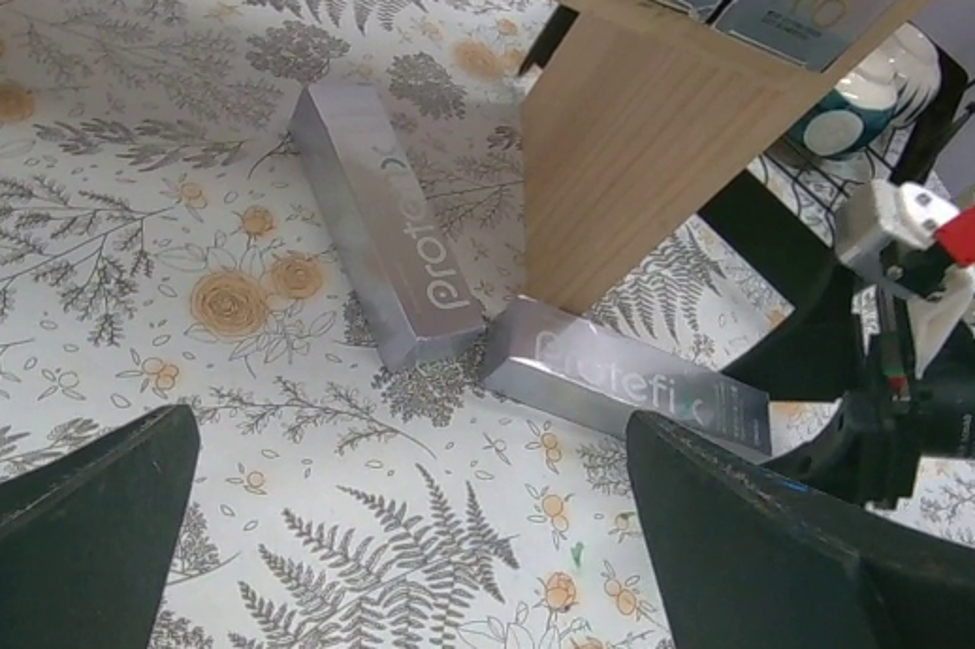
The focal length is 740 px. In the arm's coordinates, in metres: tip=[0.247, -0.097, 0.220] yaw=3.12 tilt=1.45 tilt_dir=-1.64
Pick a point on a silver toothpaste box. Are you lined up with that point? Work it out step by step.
Silver toothpaste box: at (424, 318)
Where the gripper would land if lowered straight down: (232, 617)
Error right in the picture ≈ 0.069 m
Error up in the picture ≈ 0.141 m
Picture right, in the arm's axes = (cos(yaw), sin(yaw)) = (cos(3.12), sin(3.12)) = (-1.000, 0.022)
Picture up, in the arm's axes = (-sin(yaw), cos(yaw)) = (-0.022, -1.000)
Move = error right · picture right + error up · picture up = 0.069 · (-1.000, 0.022) + 0.141 · (-0.022, -1.000) = (-0.072, -0.139) m
Goal = tip + move = (0.247, -0.097) + (-0.072, -0.139) = (0.175, -0.236) m
Length of the move = √((-0.072)² + (-0.139)²) = 0.157 m
Lined up (within 0.02 m)? 0.157 ≥ 0.02, so no
